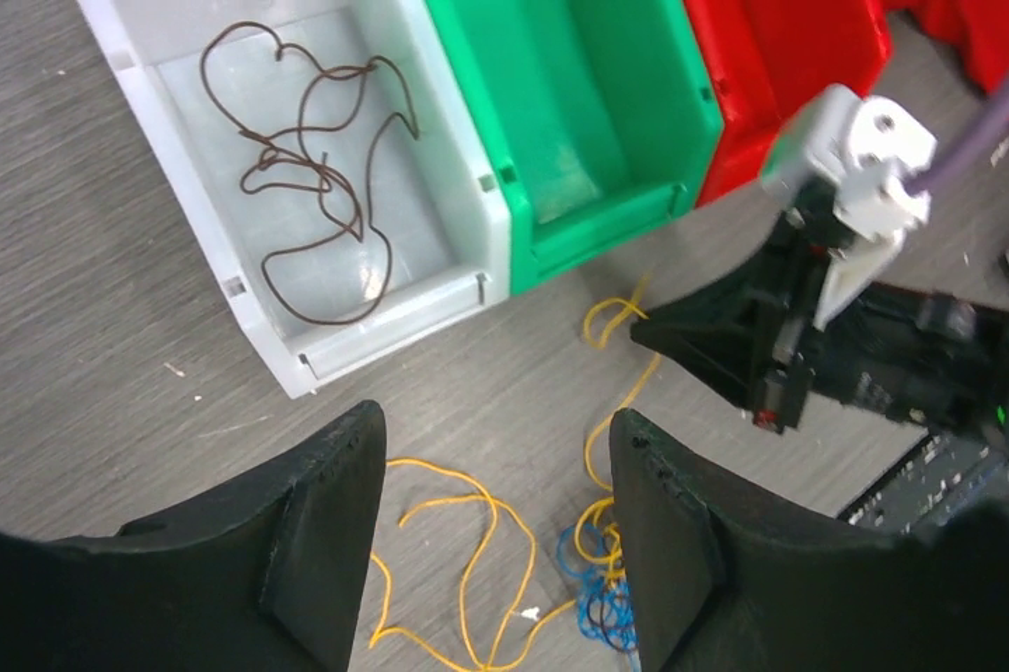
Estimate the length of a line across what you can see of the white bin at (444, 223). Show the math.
Real size ~ 11.8 cm
Edges: (181, 203), (452, 75)
Size in pixels = sqrt((452 - 181)**2 + (203 - 75)**2) = 300 px
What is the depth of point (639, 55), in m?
0.311
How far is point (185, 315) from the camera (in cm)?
29.7
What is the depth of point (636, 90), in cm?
32.5
